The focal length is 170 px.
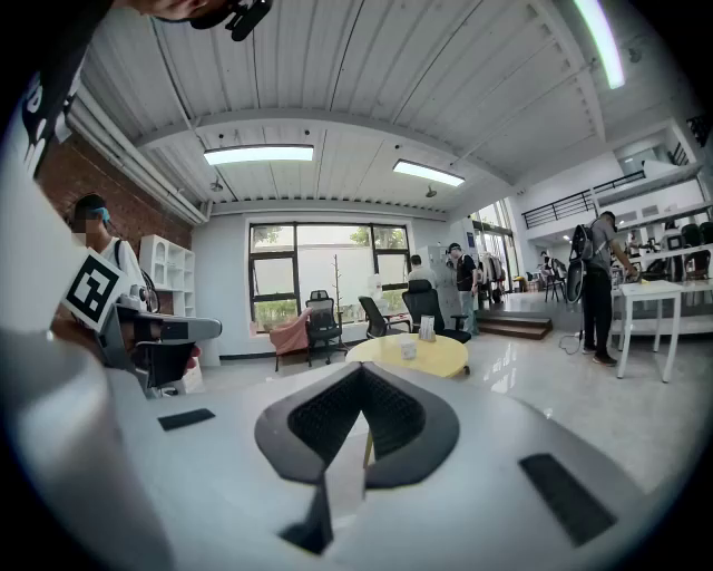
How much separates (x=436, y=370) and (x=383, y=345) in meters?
0.404

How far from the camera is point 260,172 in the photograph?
6.677 feet

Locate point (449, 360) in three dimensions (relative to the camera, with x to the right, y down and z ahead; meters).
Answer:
(0.371, 0.341, 0.632)

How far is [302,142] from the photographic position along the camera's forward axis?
1.662 m

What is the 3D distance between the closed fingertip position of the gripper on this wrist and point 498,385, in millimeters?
2082

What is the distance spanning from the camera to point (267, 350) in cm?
267.1

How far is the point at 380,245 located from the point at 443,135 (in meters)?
2.538

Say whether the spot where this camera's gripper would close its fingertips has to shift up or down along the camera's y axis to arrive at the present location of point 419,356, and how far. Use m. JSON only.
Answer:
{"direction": "down", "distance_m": 0.304}

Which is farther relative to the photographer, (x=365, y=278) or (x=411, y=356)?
(x=365, y=278)

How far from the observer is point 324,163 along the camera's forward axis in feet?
6.954

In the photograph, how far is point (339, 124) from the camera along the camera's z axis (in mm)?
1329

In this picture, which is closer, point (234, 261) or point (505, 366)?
point (505, 366)

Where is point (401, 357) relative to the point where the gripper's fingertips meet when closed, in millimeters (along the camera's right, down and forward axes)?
(189, 302, 625)

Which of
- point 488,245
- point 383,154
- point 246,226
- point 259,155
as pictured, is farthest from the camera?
point 488,245

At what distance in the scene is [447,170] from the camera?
2349mm

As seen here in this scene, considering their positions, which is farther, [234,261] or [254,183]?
[234,261]

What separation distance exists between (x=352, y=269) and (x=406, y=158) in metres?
2.302

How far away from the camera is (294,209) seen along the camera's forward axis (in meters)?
2.940

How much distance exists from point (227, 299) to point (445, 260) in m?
4.359

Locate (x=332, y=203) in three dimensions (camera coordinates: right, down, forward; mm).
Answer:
(-599, -1551, 3170)

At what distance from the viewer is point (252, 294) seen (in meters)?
2.936

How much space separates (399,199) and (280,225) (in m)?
2.583

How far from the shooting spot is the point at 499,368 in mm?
1549

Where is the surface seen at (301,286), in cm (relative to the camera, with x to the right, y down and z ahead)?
(-121.7, 10.1, 323.6)

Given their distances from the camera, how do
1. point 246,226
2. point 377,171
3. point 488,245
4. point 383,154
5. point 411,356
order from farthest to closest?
point 488,245
point 246,226
point 377,171
point 383,154
point 411,356

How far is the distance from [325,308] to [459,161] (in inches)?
125.66

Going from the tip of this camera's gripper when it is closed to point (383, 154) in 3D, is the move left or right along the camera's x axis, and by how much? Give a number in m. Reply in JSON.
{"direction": "right", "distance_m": 0.305}
